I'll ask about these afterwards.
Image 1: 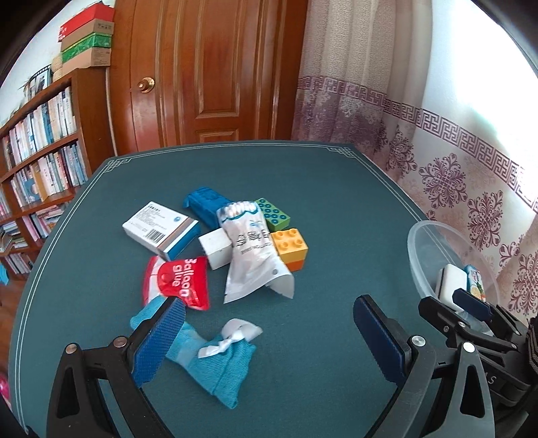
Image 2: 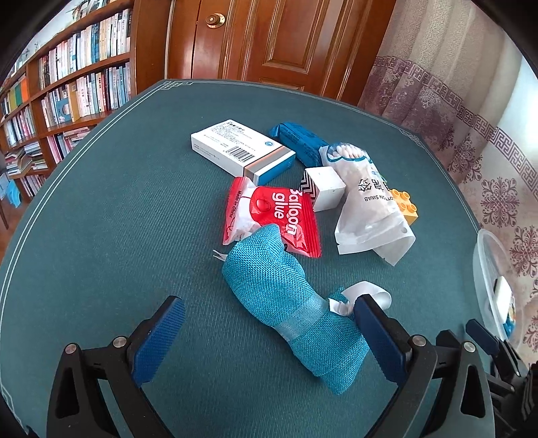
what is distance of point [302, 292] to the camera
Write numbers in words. Eleven centimetres
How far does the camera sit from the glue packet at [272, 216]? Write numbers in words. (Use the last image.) Fifteen centimetres
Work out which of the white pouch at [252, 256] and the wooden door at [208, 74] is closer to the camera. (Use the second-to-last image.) The white pouch
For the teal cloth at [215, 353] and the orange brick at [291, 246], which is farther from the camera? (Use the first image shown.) The orange brick
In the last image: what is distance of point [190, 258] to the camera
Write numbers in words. Fourteen centimetres
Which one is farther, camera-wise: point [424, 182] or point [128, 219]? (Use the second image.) Point [424, 182]
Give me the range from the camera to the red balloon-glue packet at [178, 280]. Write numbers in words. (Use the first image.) Nineteen centimetres
